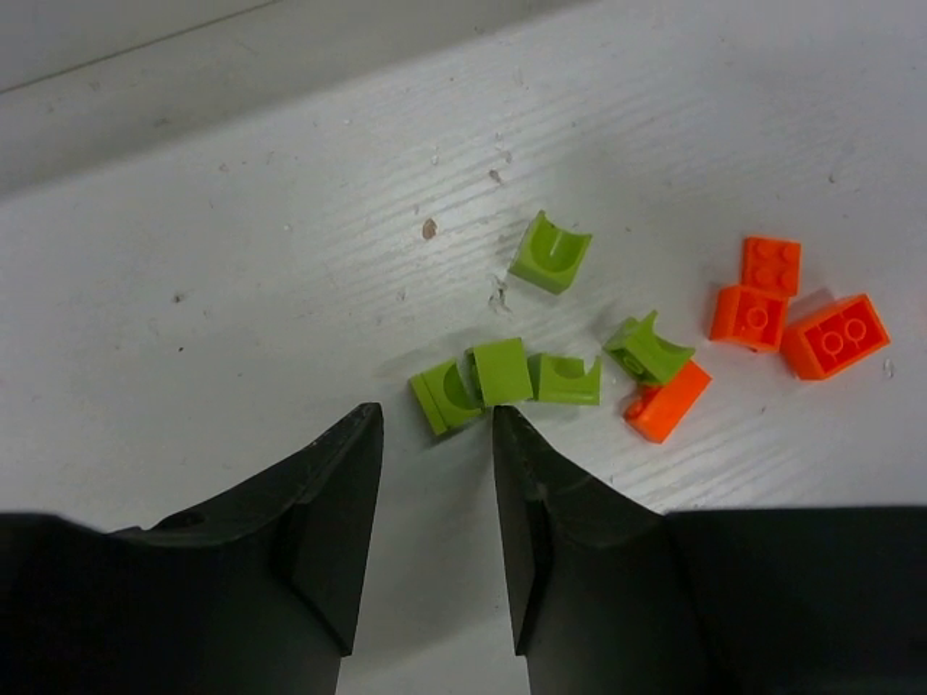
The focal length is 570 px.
Camera's view: is leftward or rightward the way to push the green lego @ [548, 259] so it ends up touching the orange lego @ [829, 340]?
Rightward
To shift a zoomed-in viewing window from the green lego @ [548, 259] over to the orange lego @ [829, 340], would the window move right or left?
Right
